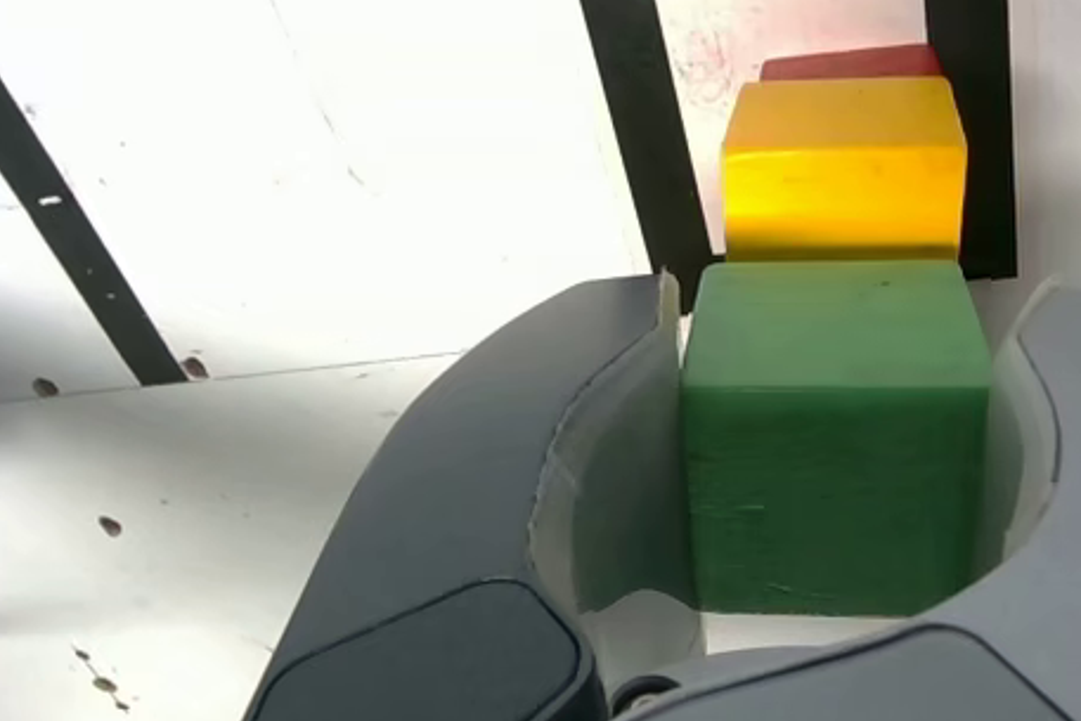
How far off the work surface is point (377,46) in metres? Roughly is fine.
0.00 metres
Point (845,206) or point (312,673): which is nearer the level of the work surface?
point (845,206)
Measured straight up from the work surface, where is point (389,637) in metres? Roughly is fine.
0.18 metres
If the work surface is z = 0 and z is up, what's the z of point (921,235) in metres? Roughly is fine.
0.08 metres
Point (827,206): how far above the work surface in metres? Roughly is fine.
0.08 metres
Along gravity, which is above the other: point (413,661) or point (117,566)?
point (413,661)
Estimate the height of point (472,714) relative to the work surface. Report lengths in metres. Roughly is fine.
0.19 metres
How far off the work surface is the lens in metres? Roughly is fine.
0.23 metres
